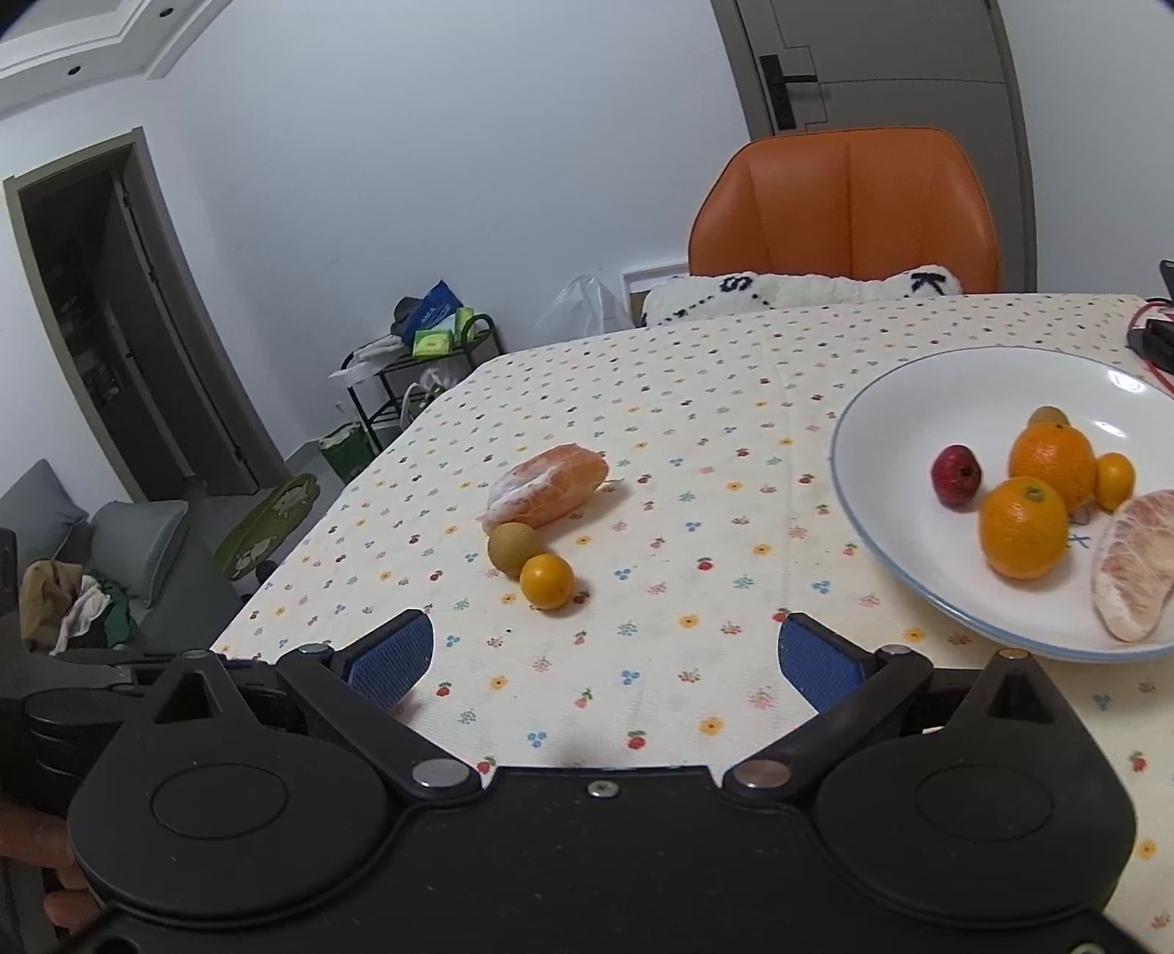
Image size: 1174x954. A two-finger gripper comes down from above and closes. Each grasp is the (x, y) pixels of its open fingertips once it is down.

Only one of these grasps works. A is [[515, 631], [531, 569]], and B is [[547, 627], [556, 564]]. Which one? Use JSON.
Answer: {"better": "B", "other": "blocked"}

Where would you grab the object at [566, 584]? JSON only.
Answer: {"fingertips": [[487, 601], [621, 580]]}

